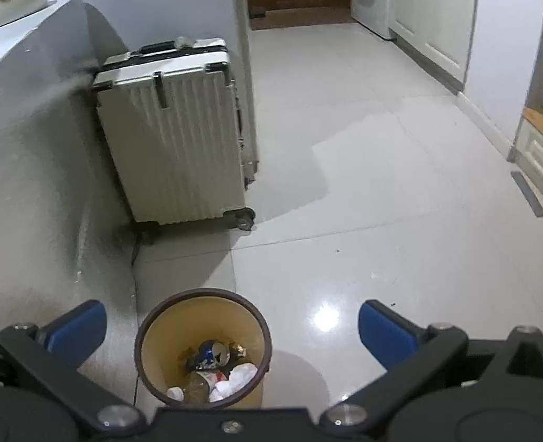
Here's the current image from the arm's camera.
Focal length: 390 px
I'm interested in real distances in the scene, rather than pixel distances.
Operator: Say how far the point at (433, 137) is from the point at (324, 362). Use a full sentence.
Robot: The straight-line distance between the point at (433, 137) and the point at (324, 362) is 106.6 cm.
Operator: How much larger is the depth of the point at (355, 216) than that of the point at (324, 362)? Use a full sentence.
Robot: The front-to-back separation from the point at (324, 362) back to the point at (355, 216) is 33.1 cm.
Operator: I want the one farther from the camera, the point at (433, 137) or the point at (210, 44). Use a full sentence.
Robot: Measured from the camera, the farther of the point at (433, 137) and the point at (210, 44) is the point at (433, 137).
